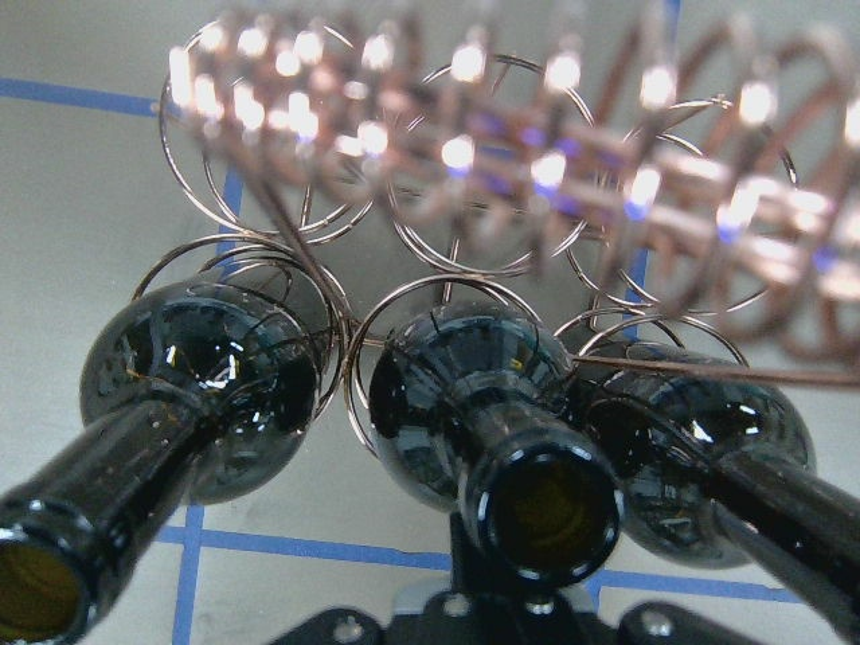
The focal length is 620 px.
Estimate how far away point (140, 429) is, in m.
0.142
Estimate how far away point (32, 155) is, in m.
0.339
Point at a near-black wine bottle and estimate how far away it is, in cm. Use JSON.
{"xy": [742, 460], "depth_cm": 17.7}
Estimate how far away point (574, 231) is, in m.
0.359
